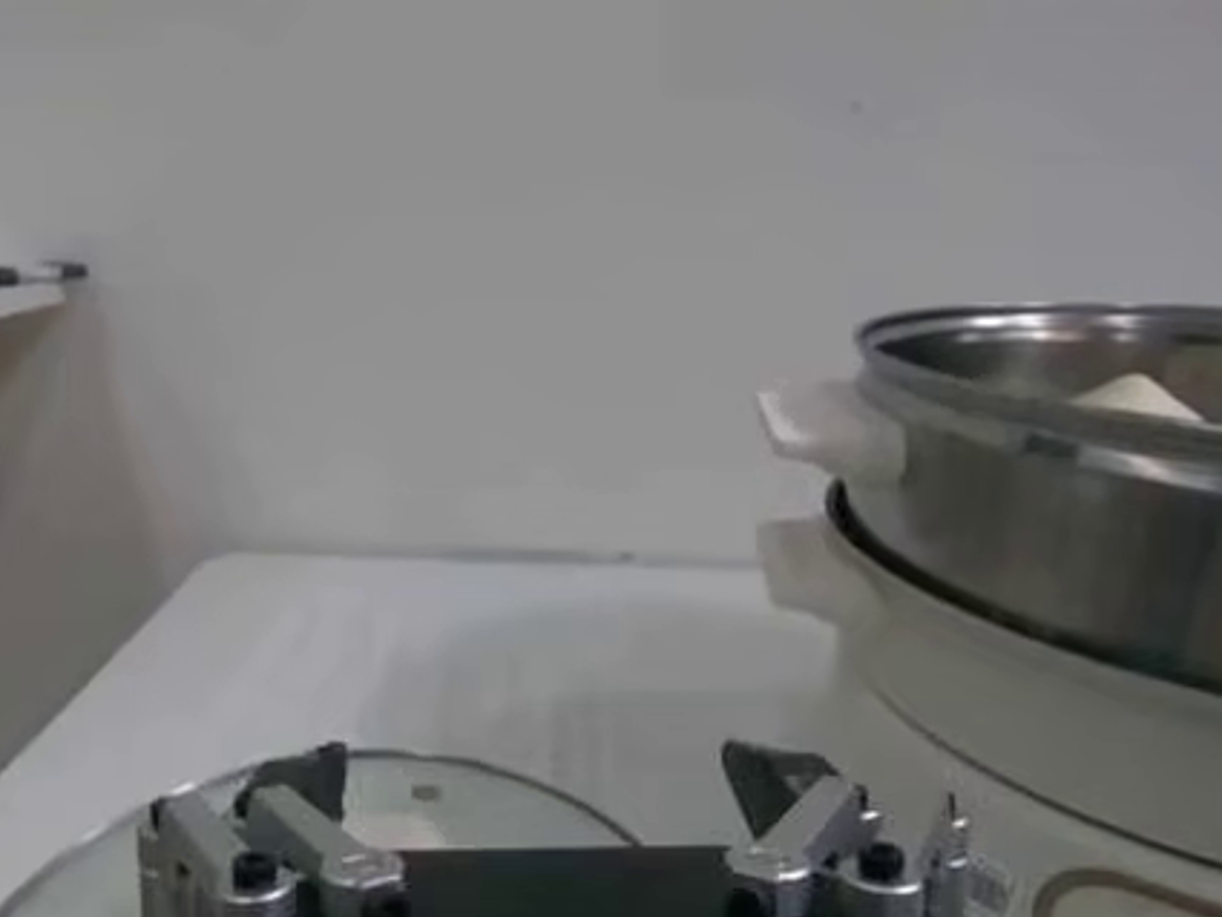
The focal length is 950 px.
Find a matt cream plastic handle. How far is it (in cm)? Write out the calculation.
Location: (829, 432)
Opposite edges: (766, 432), (901, 432)
Size in pixels = 901 - 766 = 135 px
Physical size ≈ 4.6 cm
Depth = focal length × physical size / size in pixels = 950 × 4.6 / 135 = 32.4 cm
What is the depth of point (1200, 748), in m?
0.260
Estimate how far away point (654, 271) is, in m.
0.653
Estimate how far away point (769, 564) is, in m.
0.384
